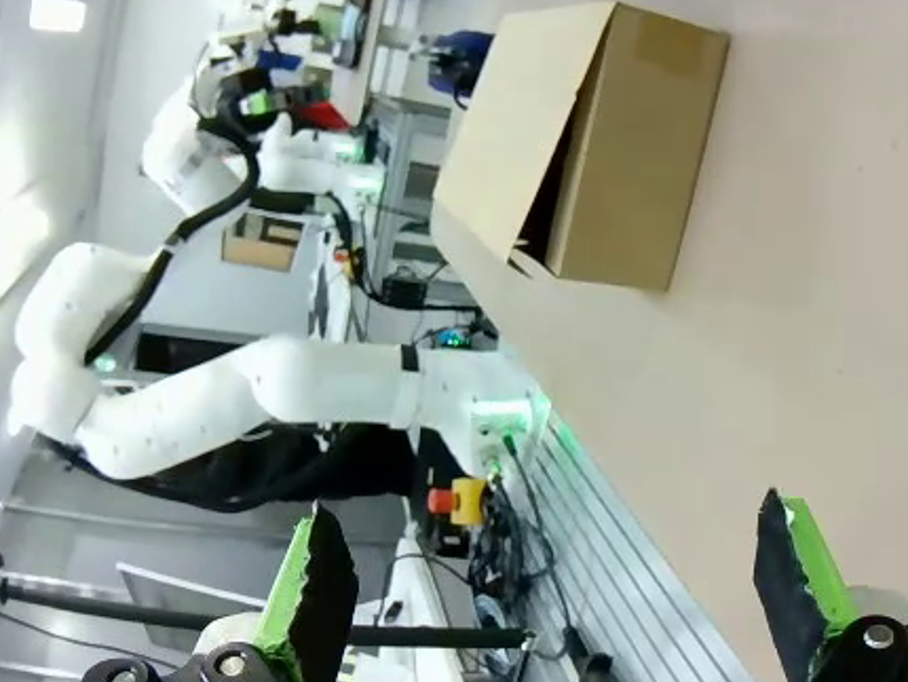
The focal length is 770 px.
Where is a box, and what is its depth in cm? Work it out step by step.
Location: (573, 161)
Edge pixels: (546, 265), (613, 3)
Apparent size = sqrt((613 - 546)^2 + (265 - 3)^2) = 270 px
Actual size ≈ 18.1 cm
Depth = focal length * actual size / apparent size = 770 * 18.1 / 270 = 51.6 cm
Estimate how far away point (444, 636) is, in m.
0.75
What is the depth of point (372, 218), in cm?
237.5
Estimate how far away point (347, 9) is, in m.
2.42
